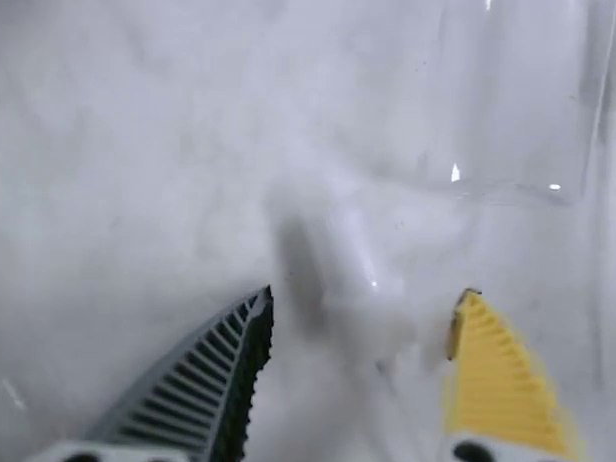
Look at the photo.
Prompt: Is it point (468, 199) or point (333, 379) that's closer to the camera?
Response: That's point (333, 379).

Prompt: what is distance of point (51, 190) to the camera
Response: That's 11.7 cm.

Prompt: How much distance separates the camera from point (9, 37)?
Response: Approximately 11.2 cm.

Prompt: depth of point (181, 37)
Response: Roughly 12.9 cm.

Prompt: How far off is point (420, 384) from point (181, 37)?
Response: They're about 13.9 cm apart.

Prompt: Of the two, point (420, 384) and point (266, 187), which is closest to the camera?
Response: Point (266, 187), by the look of it.

